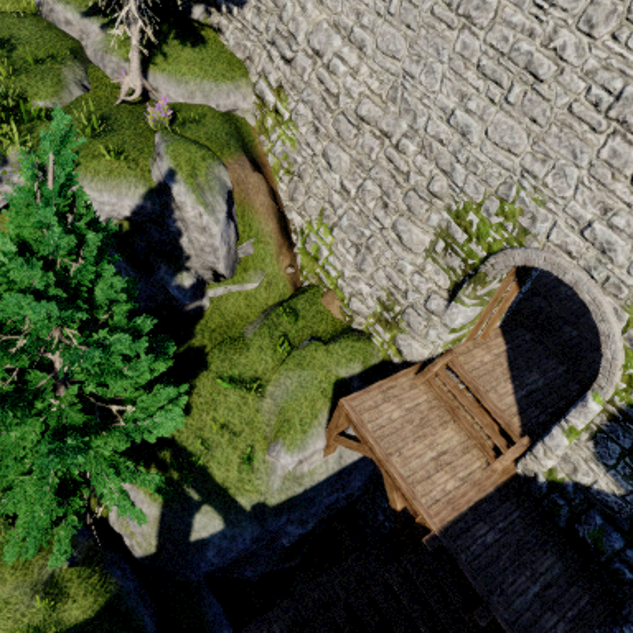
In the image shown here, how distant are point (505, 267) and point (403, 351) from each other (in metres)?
3.63

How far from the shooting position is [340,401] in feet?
37.0

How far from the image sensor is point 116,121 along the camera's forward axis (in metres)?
13.0

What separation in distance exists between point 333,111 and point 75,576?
11.0 m

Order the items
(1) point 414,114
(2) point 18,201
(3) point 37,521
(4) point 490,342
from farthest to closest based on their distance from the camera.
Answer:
(4) point 490,342 → (1) point 414,114 → (3) point 37,521 → (2) point 18,201

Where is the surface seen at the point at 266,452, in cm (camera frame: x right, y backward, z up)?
(-109, -1228, -309)

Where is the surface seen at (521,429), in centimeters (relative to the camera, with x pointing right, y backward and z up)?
(445, -1104, -242)

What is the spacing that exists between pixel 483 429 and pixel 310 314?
199 inches

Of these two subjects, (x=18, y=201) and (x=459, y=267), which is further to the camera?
(x=459, y=267)

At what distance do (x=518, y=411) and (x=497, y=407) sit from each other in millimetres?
543

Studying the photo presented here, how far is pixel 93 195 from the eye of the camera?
1166cm

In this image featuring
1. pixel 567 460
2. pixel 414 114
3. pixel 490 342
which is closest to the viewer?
pixel 567 460

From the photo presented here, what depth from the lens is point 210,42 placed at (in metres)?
14.7

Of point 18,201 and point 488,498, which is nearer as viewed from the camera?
point 18,201

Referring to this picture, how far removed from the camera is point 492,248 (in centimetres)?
1013

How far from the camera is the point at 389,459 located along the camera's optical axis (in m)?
10.5

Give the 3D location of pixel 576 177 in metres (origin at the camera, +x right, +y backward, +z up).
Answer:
(4.28, -8.26, 2.29)

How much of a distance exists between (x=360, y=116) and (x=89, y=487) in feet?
31.7

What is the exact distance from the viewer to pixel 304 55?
1247cm

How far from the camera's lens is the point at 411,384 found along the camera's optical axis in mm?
11936

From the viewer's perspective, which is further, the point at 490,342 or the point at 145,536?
the point at 490,342

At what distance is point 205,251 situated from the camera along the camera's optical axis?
478 inches

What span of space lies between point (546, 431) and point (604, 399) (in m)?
2.43
